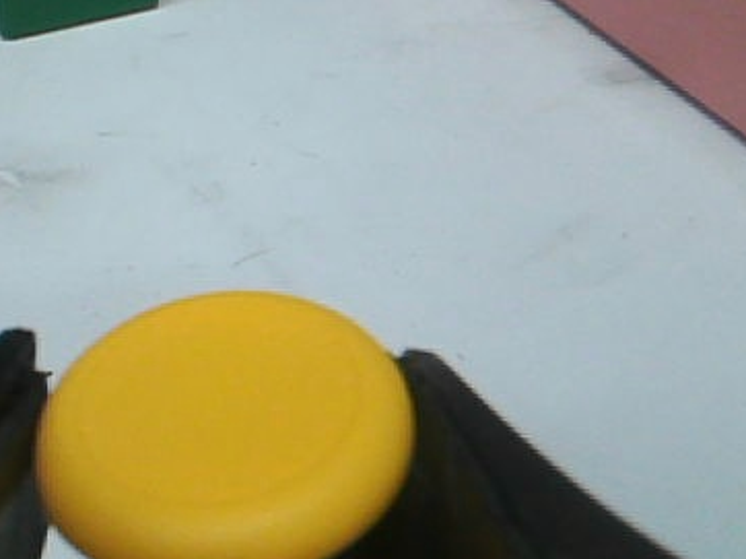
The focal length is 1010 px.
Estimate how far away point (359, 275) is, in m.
0.228
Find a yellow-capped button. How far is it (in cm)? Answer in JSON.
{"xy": [229, 436], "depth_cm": 10.0}
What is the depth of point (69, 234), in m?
0.232
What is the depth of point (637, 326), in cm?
22.1
